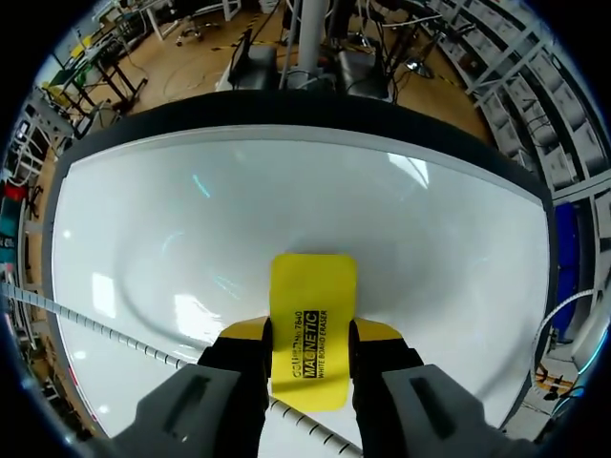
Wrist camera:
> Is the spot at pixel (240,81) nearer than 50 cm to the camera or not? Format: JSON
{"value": false}
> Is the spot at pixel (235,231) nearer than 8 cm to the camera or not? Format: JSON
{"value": false}
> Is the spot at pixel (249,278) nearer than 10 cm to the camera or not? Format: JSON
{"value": false}
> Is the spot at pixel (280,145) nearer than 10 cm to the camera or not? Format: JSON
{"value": false}
